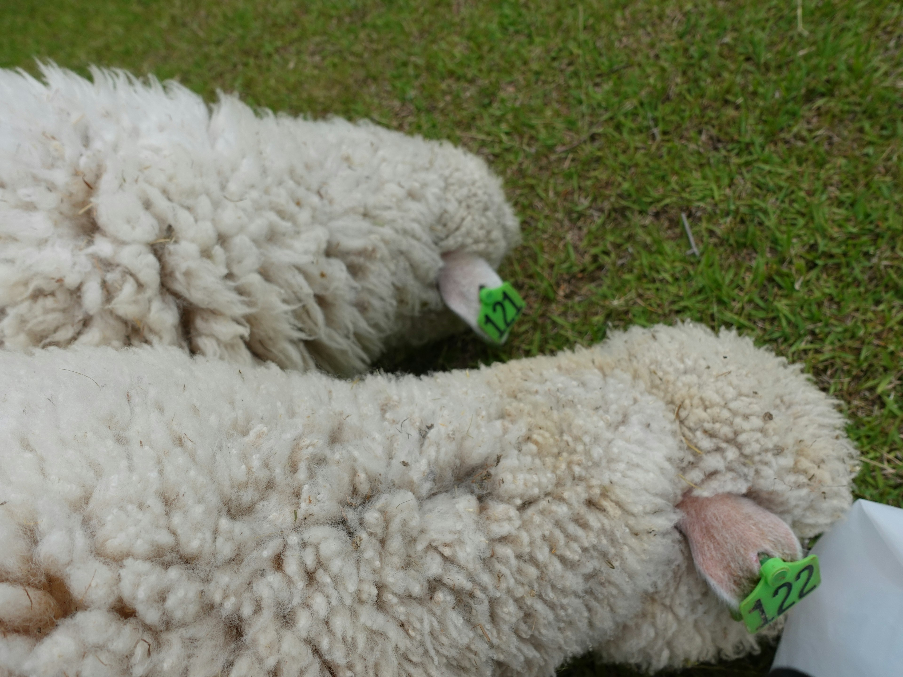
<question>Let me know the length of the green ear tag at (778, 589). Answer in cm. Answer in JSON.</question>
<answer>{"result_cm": 5}</answer>
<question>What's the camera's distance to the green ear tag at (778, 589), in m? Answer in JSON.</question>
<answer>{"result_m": 0.33}</answer>
